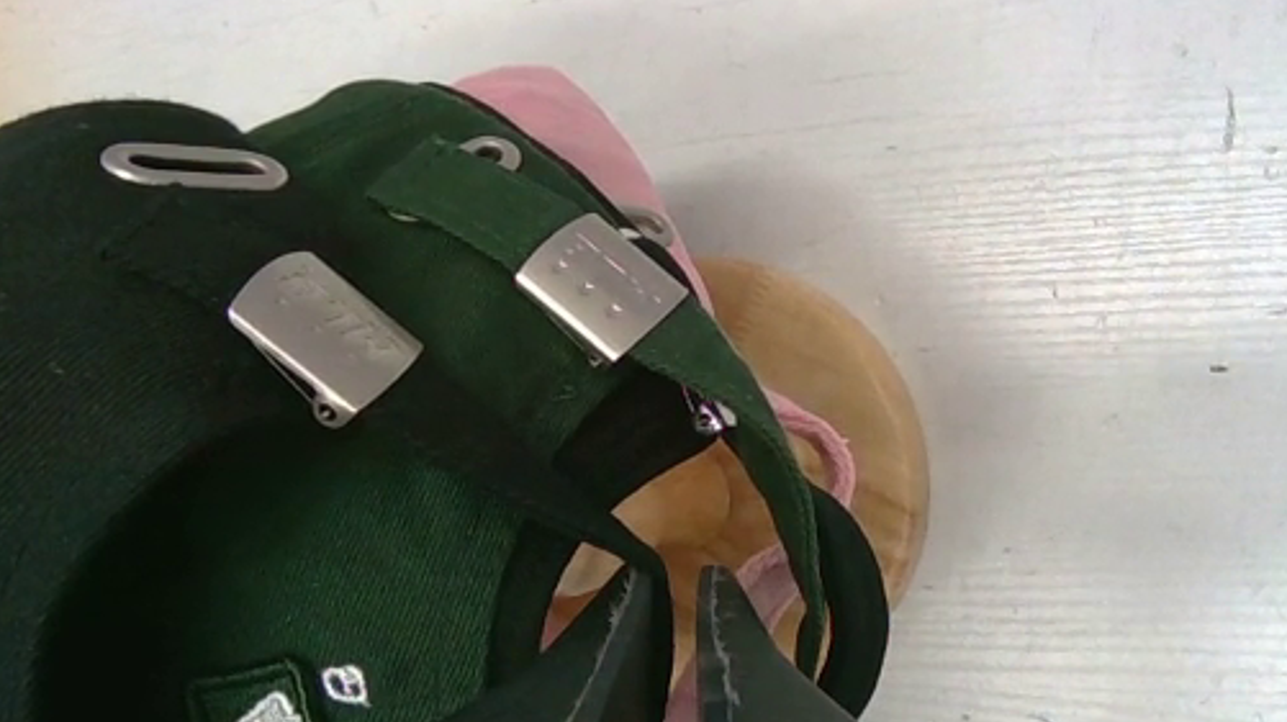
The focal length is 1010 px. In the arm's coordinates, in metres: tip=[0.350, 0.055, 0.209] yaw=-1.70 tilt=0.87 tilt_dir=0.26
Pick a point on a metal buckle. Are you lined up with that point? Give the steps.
Metal buckle: at (342, 353)
Spot straight below the gripper: (674, 589)
Offset right in the picture ~ -0.034 m
Offset up in the picture ~ 0.034 m
Picture right, in the arm's axes = (cos(yaw), sin(yaw)) = (cos(-1.70), sin(-1.70)) = (-0.129, -0.992)
Picture up, in the arm's axes = (-sin(yaw), cos(yaw)) = (0.992, -0.129)
Move = offset right * picture right + offset up * picture up = -0.034 * (-0.129, -0.992) + 0.034 * (0.992, -0.129) = (0.038, 0.029) m
Goal = tip + move = (0.350, 0.055) + (0.038, 0.029) = (0.388, 0.084) m
Distance to move = sqrt(0.038**2 + 0.029**2) = 0.048 m
Lined up (within 0.02 m)? 0.048 >= 0.02, so no
